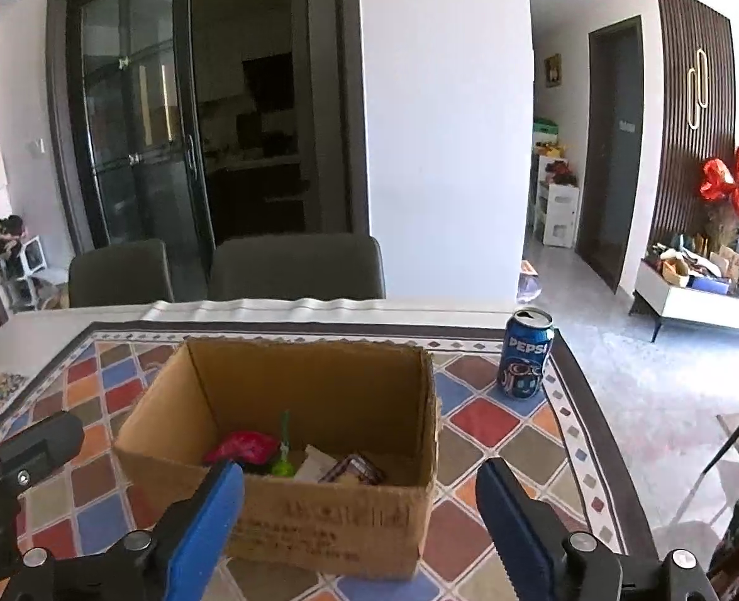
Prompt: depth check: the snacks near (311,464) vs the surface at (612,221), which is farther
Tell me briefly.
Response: The surface at (612,221).

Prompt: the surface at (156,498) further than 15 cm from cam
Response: Yes.

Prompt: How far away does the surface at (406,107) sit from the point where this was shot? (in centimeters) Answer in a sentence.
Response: The camera is 125.4 cm from the surface at (406,107).

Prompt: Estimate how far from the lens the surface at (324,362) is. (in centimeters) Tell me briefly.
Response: Looks like 34.2 cm.

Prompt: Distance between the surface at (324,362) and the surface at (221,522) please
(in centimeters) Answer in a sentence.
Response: My estimate is 25.1 cm.

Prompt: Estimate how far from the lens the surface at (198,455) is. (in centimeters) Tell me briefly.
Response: Approximately 35.1 cm.

